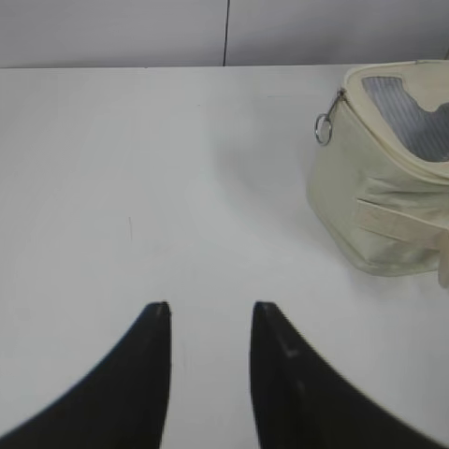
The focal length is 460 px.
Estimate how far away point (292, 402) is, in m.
0.07
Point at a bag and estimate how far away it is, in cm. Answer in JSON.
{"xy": [386, 186], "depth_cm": 32.7}
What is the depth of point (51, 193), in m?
0.44
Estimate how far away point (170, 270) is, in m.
0.39
